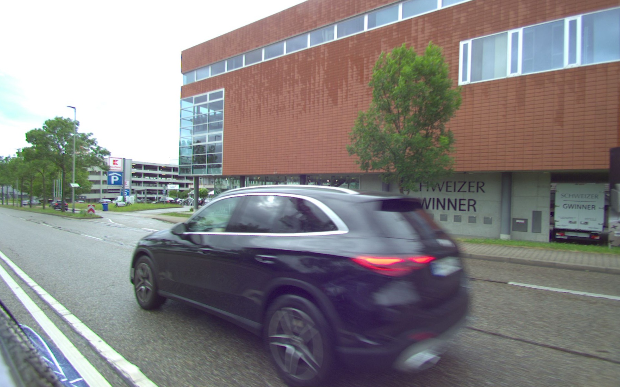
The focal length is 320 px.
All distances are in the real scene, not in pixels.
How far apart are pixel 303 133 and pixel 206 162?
12330 mm

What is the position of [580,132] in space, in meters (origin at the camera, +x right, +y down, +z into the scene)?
(13.67, -2.91, 16.02)

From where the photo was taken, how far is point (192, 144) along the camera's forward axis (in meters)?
34.6

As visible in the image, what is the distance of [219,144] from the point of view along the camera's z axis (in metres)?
32.0

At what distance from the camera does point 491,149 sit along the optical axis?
18.2 meters

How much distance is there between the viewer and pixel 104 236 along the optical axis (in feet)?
48.2

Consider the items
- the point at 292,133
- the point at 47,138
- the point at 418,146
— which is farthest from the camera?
the point at 47,138

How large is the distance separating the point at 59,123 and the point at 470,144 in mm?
36838

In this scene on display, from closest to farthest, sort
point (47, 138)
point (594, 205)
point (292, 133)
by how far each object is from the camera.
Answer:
point (594, 205), point (292, 133), point (47, 138)

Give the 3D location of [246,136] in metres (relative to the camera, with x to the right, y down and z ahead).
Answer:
(-5.41, -5.03, 29.78)

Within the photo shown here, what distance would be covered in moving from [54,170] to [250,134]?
24.0 m

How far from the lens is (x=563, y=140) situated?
1637cm

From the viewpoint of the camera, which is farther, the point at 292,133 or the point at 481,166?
the point at 292,133

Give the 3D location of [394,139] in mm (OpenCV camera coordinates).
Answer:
(3706, -2129, 13330)

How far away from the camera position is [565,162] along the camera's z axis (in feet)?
53.5

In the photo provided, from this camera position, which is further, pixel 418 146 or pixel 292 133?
pixel 292 133

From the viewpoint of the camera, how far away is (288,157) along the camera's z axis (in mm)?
26838

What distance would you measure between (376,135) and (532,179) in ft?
37.3

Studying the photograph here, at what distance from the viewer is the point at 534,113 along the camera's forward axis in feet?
56.1

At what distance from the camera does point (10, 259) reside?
27.2ft

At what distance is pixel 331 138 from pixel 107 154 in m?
27.3

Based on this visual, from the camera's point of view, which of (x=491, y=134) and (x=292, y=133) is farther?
(x=292, y=133)

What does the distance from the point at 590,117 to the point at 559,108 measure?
1338mm
